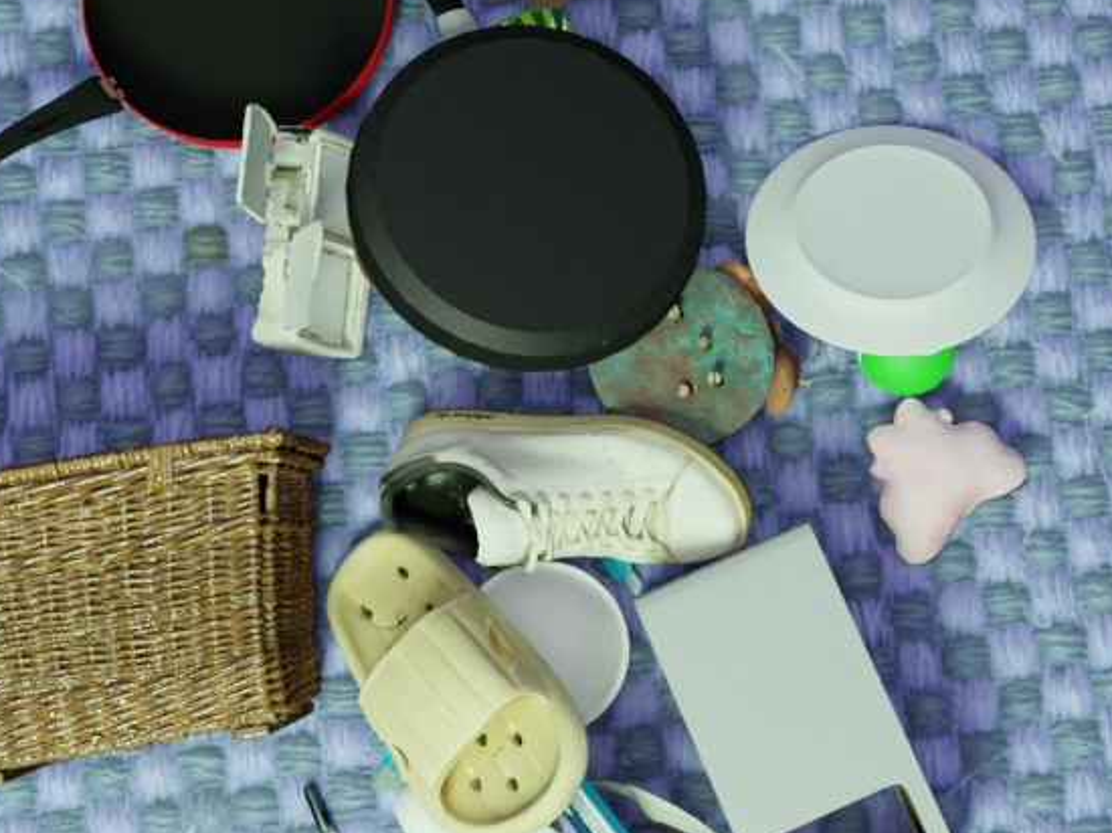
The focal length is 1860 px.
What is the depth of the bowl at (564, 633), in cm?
119.0
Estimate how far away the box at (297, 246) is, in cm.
116.8
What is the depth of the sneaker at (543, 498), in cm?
115.3
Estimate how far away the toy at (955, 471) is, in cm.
120.2
